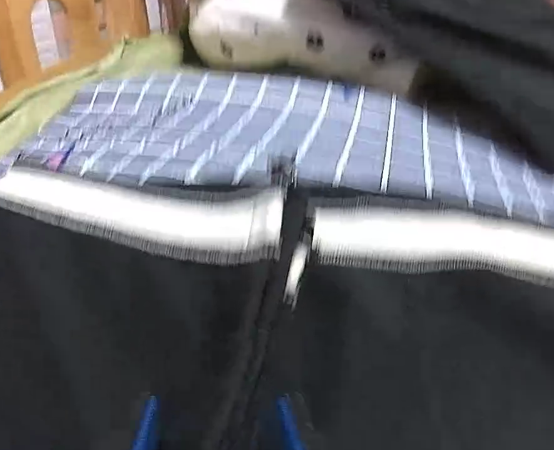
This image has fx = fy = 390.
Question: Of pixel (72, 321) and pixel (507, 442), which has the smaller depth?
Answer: Pixel (507, 442).

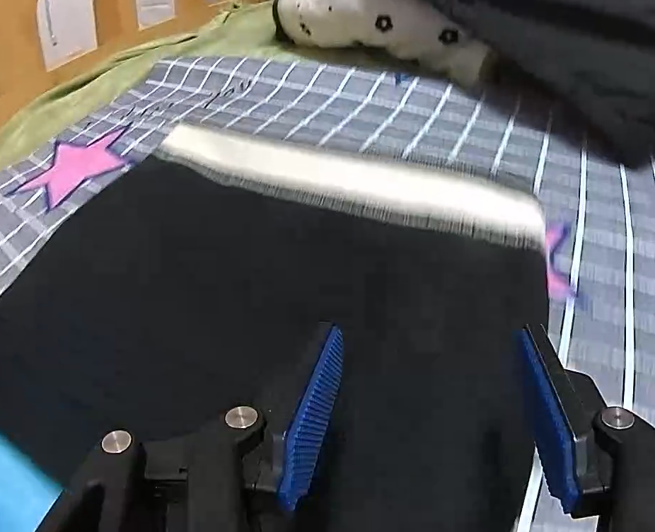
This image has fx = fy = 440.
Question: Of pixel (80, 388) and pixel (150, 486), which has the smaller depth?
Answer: Pixel (150, 486).

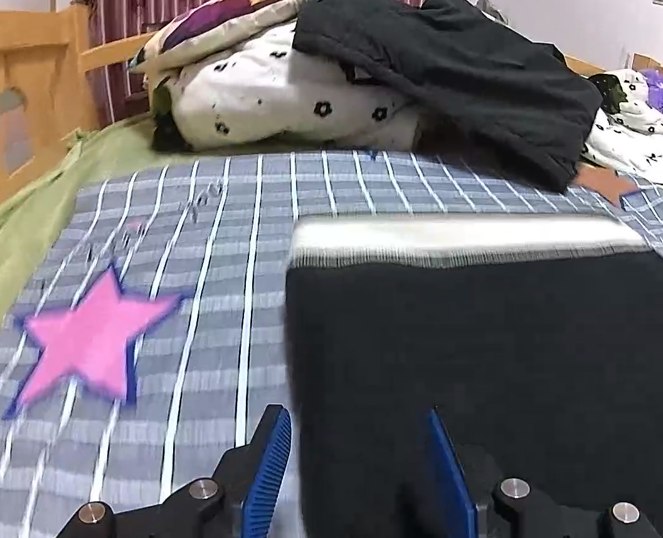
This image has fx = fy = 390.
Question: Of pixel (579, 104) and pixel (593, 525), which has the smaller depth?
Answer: Pixel (593, 525).

